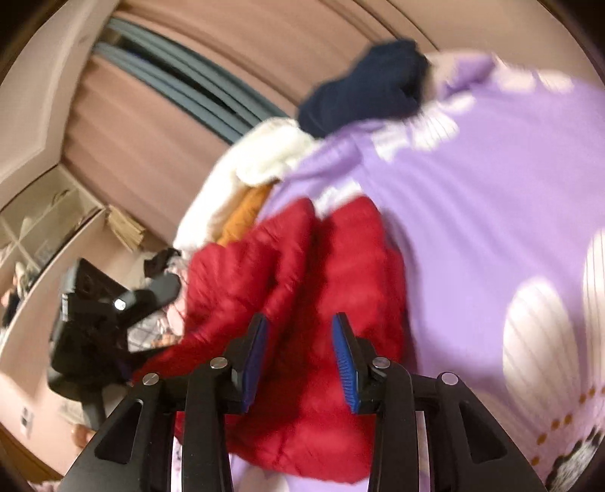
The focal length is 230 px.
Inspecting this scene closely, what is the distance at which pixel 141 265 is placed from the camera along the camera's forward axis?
1.510 metres

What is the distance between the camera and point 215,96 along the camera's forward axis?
1025mm

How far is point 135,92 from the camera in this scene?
2.894 feet

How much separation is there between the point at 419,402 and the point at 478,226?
147mm

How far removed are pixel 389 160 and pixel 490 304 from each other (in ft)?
0.979

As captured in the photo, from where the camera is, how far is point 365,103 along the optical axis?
13.95 inches

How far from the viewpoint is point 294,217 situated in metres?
0.247

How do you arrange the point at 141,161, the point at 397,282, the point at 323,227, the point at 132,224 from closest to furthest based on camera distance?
the point at 397,282, the point at 323,227, the point at 141,161, the point at 132,224

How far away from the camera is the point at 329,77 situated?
0.938 metres

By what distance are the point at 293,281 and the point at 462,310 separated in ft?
0.453

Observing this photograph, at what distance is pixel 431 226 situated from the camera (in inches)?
7.34

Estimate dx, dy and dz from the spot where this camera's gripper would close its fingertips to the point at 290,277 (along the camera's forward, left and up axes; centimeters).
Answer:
(7.6, 1.1, 2.0)

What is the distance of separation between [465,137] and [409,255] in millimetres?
176

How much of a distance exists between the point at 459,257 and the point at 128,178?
1915 millimetres

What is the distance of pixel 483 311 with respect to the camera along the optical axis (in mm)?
108

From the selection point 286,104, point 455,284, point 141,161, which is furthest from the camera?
point 141,161

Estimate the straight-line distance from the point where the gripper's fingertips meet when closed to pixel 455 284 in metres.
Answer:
0.108

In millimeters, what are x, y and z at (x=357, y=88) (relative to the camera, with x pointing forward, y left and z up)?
(351, -107, 326)

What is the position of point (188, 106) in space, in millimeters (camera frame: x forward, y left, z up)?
(1024, 660, 888)

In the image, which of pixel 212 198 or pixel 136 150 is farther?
pixel 136 150

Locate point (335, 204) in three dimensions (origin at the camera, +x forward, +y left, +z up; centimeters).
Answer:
(41.2, -6.1, 9.7)

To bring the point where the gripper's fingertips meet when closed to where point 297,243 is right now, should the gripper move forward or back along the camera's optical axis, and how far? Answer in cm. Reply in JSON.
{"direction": "forward", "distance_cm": 9.4}

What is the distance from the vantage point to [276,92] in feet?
3.295

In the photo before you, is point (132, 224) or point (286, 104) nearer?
point (286, 104)

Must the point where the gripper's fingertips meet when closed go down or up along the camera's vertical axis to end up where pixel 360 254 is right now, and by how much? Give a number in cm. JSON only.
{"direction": "up", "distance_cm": 4.0}

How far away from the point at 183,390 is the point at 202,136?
1467 millimetres

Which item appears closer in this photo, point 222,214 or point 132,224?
point 222,214
